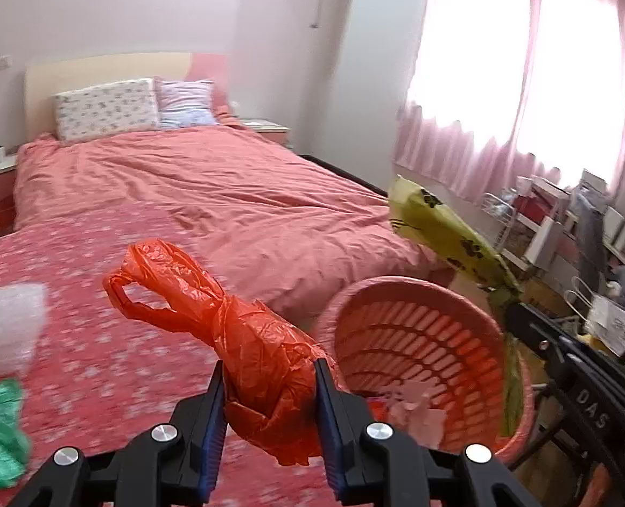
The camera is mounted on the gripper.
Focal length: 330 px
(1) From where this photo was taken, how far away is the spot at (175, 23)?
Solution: 1869 millimetres
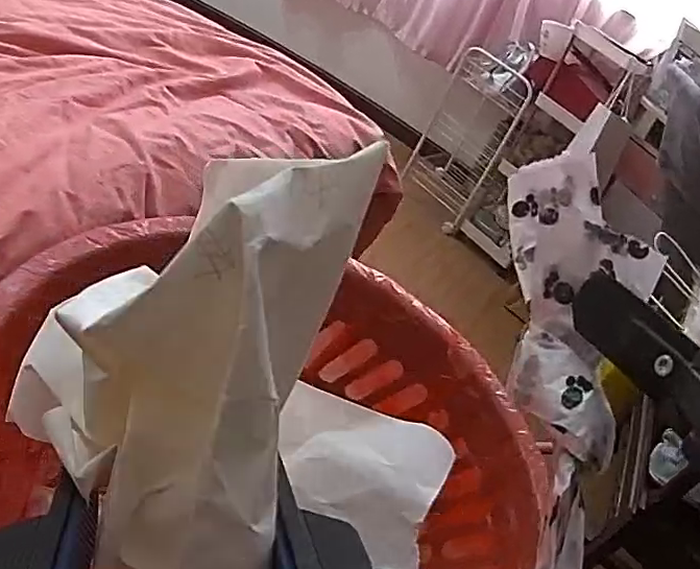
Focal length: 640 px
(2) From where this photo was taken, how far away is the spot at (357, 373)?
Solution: 377 millimetres
